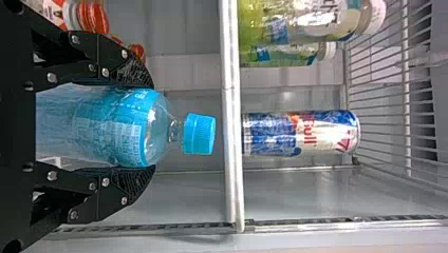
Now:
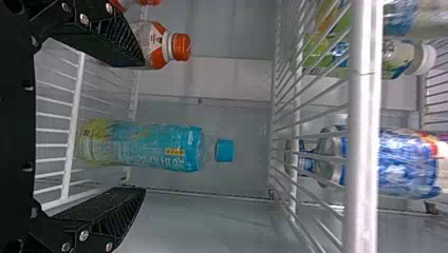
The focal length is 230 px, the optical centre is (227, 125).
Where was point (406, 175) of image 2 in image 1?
[277, 142]
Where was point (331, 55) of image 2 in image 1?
[255, 53]
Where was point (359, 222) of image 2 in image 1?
[231, 173]
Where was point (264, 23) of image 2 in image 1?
[213, 19]
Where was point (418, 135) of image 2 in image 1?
[288, 116]
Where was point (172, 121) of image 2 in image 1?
hidden
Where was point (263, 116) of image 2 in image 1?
[220, 101]
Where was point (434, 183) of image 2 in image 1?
[295, 145]
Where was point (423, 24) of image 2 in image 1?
[294, 37]
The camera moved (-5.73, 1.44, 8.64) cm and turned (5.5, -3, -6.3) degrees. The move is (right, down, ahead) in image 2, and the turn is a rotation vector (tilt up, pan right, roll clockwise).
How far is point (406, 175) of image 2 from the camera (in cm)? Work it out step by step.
In image 1: (277, 142)
Lens distortion: small
With the camera's turn undone = (277, 142) rotated by (-5.5, 3, 6.3) degrees = (287, 171)
Parallax in x = 287 - 406 = -119 px
Pixels from centre = 287 - 227 = 60 px
Depth = (focal length * move right - pixels from centre * move ahead) / parallax = (230 * (-5.73) - 60 * 8.64) / (-119) = (-1317.9 - 518.4) / (-119) = -1836.3 / (-119) = 15.4 cm
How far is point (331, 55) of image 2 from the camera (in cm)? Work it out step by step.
In image 1: (255, 53)
Lens distortion: small
With the camera's turn undone = (255, 53) rotated by (-5.5, 3, 6.3) degrees = (273, 80)
Parallax in x = 273 - 331 = -58 px
Pixels from centre = 273 - 227 = 46 px
Depth = (focal length * move right - pixels from centre * move ahead) / parallax = (230 * (-5.73) - 46 * 8.64) / (-58) = (-1317.9 - 397.44) / (-58) = -1715.34 / (-58) = 29.6 cm
